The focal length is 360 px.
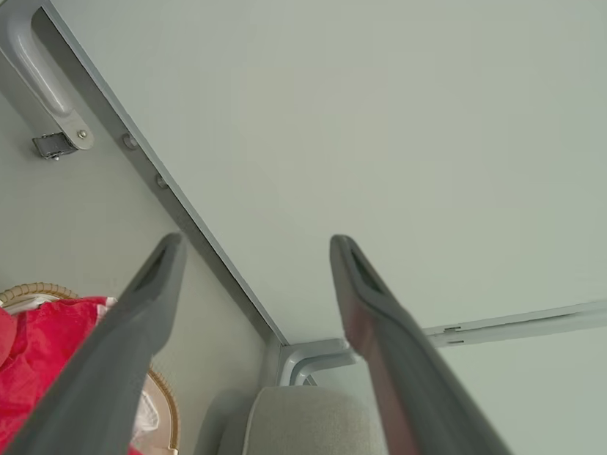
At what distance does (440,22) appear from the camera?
0.490 meters

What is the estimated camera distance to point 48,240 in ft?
1.582

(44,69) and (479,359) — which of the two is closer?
(44,69)

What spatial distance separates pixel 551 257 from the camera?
0.720 metres

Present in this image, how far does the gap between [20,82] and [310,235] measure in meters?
0.575

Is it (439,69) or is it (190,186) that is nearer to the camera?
(439,69)

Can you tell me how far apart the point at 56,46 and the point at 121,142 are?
0.202m

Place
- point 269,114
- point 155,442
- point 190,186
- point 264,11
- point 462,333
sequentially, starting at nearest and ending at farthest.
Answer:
point 155,442 → point 264,11 → point 269,114 → point 190,186 → point 462,333

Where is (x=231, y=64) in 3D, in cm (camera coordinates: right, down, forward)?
(-11.0, -25.4, 54.1)

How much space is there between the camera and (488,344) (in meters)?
0.891

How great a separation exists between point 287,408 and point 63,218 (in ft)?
1.671

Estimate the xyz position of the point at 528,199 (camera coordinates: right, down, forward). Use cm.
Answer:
(37.2, -4.7, 64.7)

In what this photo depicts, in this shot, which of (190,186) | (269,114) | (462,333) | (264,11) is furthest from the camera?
(462,333)

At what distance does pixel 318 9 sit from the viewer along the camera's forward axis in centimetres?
48.9

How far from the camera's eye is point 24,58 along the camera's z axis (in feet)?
1.373

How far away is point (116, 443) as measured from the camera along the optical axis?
0.192 feet

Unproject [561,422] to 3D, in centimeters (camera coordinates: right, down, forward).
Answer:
(69.9, 53.0, 104.6)

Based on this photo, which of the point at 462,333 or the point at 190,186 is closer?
the point at 190,186

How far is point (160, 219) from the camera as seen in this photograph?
28.89 inches

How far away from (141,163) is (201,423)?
54.9 cm

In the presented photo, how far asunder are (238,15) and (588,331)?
92.8 cm

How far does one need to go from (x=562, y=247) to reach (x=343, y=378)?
63.7 centimetres

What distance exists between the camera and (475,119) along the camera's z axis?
0.569 meters
